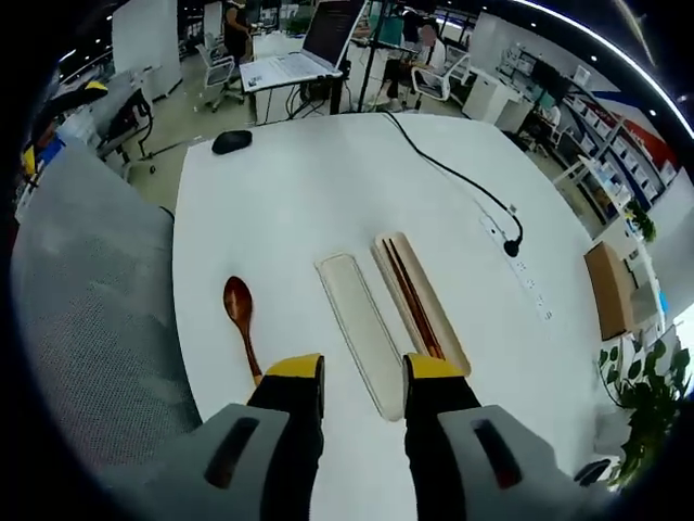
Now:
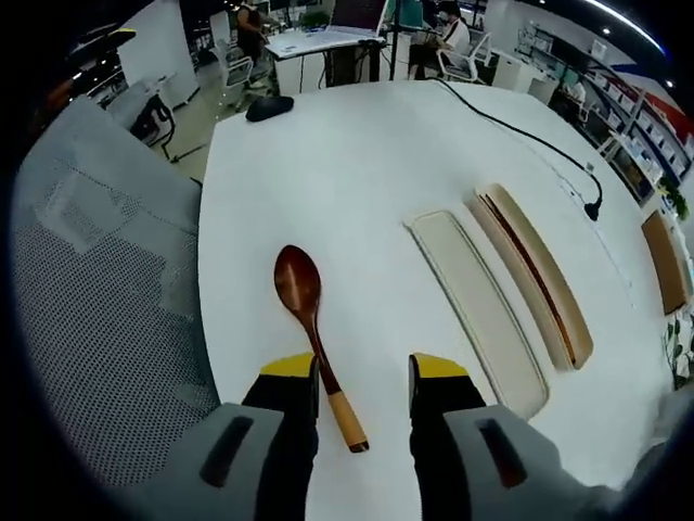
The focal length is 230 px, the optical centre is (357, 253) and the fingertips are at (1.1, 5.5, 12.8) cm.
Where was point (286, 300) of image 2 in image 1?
[230, 312]
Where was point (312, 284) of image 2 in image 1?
[247, 303]
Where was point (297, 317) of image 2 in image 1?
[236, 324]
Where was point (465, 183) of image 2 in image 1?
[374, 230]
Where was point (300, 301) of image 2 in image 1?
[238, 313]
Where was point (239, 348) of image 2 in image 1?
[200, 345]
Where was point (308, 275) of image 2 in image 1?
[244, 297]
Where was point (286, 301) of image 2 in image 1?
[230, 313]
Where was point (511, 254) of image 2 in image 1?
[396, 292]
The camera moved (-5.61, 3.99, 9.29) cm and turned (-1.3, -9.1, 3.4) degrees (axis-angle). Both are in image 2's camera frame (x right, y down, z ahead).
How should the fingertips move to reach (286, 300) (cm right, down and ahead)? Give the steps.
Same point in image 1: (230, 312)
Lens distortion: too large to triangulate
Estimated depth ≈ 18.3 cm
Right of the camera ≈ -5.9 cm
Down from the camera ≈ 3.9 cm
Offset = (right, down, depth) - fingertips = (-5.9, 3.9, 18.3) - (1.1, 5.5, 12.8) = (-7.0, -1.6, 5.5) cm
Would closing now pinch that exact spot? no
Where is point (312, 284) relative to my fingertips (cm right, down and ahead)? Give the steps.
Same point in image 1: (247, 303)
Lens distortion: too large to triangulate
Estimated depth ≈ 19.0 cm
Right of the camera ≈ -3.8 cm
Down from the camera ≈ 2.7 cm
Offset = (right, down, depth) - fingertips = (-3.8, 2.7, 19.0) - (1.1, 5.5, 12.8) = (-4.9, -2.8, 6.2) cm
Would closing now pinch that exact spot? no
